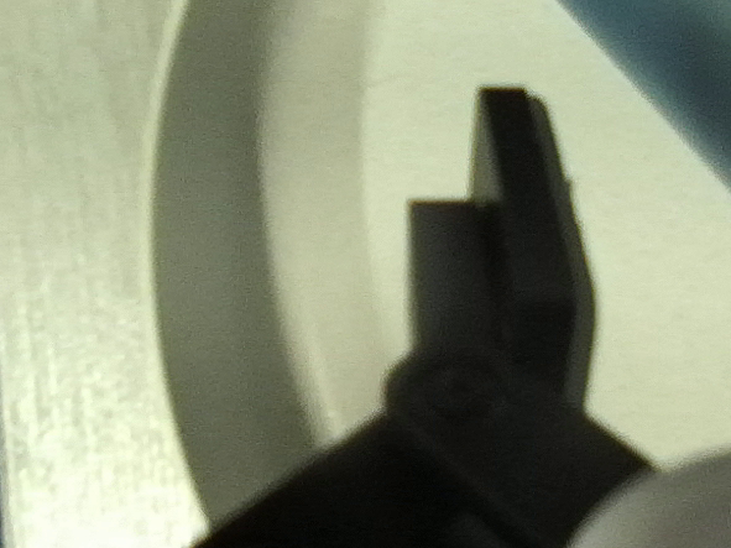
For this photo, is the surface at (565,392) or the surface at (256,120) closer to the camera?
Going with the surface at (565,392).
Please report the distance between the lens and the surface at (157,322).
Somewhere near 24.7 cm.
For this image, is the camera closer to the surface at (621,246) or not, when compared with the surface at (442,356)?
no
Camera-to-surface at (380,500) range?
The camera is 10.7 cm from the surface at (380,500).
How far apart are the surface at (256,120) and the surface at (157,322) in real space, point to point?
Estimated: 4.4 cm.
